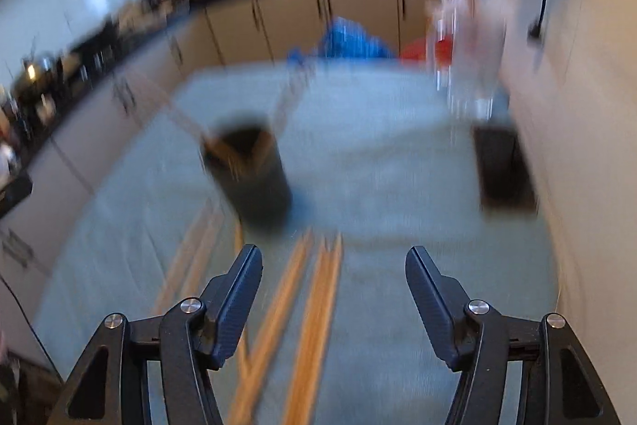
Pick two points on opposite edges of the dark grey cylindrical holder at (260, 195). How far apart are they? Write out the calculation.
Real size ≈ 11.4 cm
Edge pixels: (232, 128), (261, 226)
Size in the image = sqrt((261 - 232)^2 + (226 - 128)^2) = 102 px
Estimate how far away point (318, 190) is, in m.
0.345
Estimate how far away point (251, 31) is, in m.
1.413
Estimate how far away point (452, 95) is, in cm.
41.9
